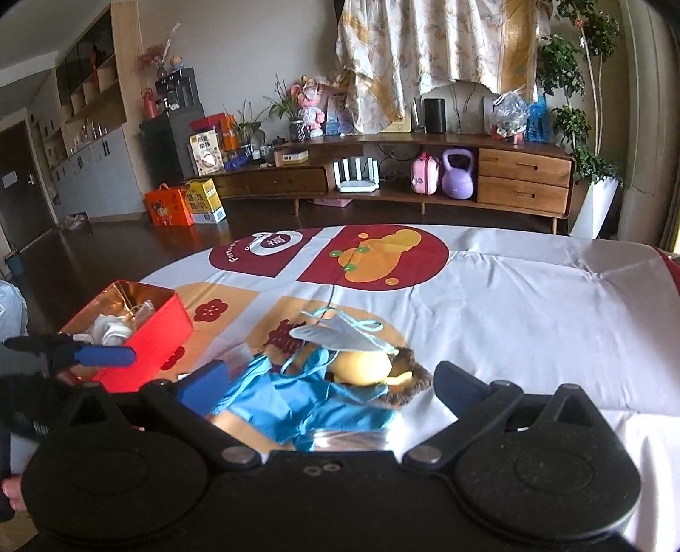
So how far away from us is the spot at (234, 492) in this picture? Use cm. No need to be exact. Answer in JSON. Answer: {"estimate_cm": 4}
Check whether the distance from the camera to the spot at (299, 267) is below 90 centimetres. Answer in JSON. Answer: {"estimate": true}
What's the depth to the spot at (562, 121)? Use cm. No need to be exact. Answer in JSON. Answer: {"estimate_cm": 116}
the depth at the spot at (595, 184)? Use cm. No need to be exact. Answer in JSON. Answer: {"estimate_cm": 111}
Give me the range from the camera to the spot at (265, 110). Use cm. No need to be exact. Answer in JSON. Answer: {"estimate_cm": 196}
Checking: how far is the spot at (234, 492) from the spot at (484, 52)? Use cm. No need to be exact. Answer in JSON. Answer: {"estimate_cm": 185}
